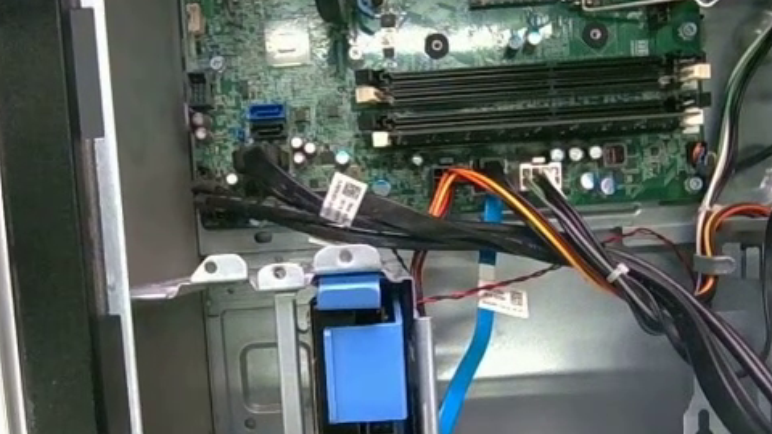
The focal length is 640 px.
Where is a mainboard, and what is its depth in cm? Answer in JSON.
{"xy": [391, 34], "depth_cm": 30.4}
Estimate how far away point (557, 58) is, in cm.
30.2
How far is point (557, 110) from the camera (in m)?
0.29
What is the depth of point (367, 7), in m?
0.30
